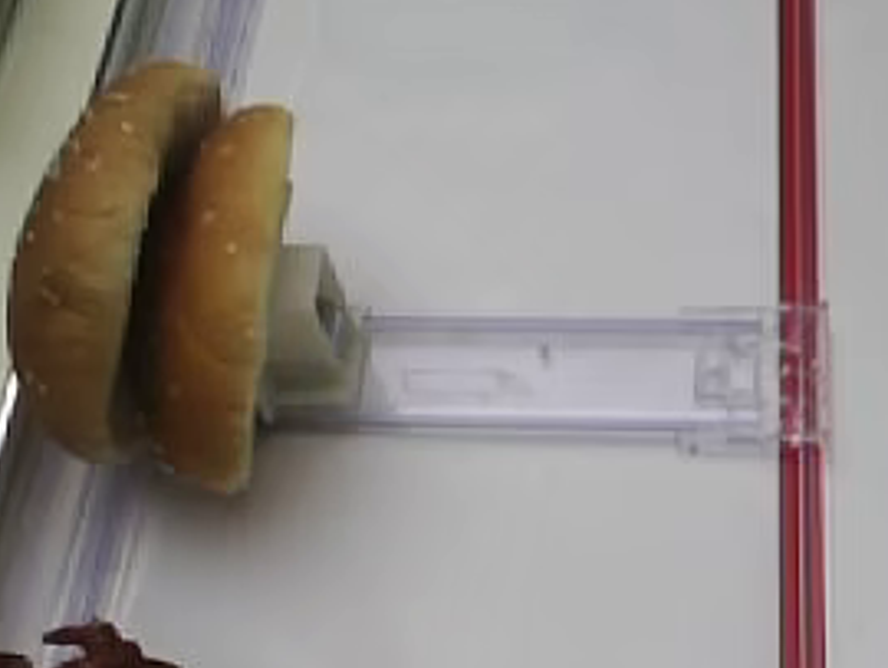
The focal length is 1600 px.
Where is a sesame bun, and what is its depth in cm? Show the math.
Location: (133, 136)
Edge pixels: (55, 435), (146, 64)
Apparent size = √((146 - 55)² + (435 - 64)²) = 382 px
Actual size ≈ 8.1 cm
Depth = focal length × actual size / apparent size = 1600 × 8.1 / 382 = 33.9 cm
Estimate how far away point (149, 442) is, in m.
0.35
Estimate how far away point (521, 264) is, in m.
0.41
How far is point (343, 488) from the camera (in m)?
0.38
